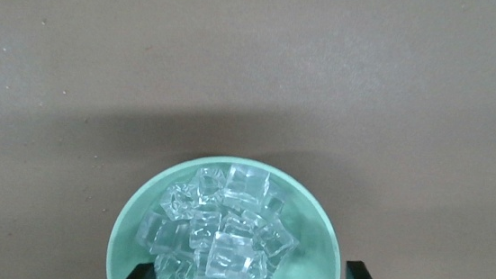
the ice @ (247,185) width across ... 2.6cm
